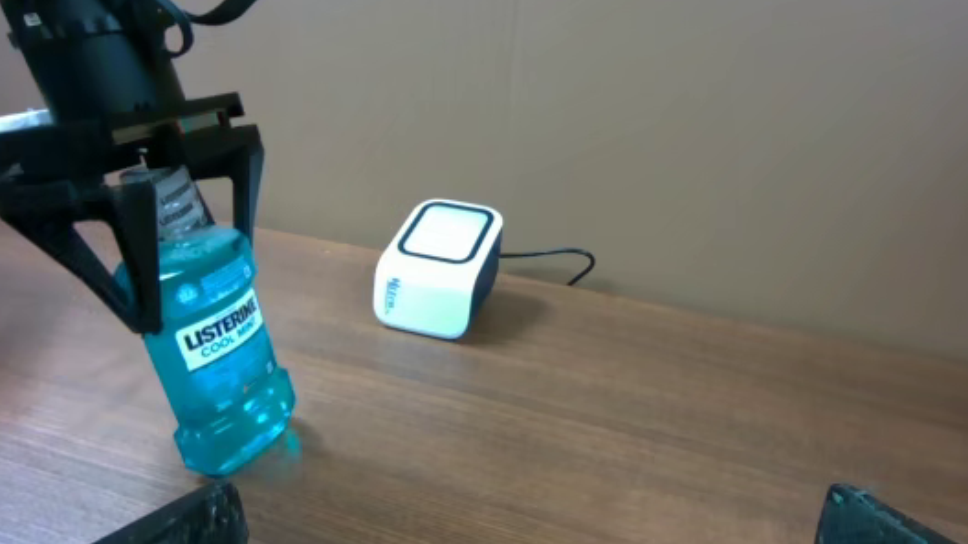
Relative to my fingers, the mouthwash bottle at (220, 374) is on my left.
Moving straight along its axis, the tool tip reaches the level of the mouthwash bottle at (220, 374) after 0.203 m.
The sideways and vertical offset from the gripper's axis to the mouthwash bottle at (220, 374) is 0.171 m to the left and 0.104 m down.
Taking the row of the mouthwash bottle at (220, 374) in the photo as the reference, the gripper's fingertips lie below it.
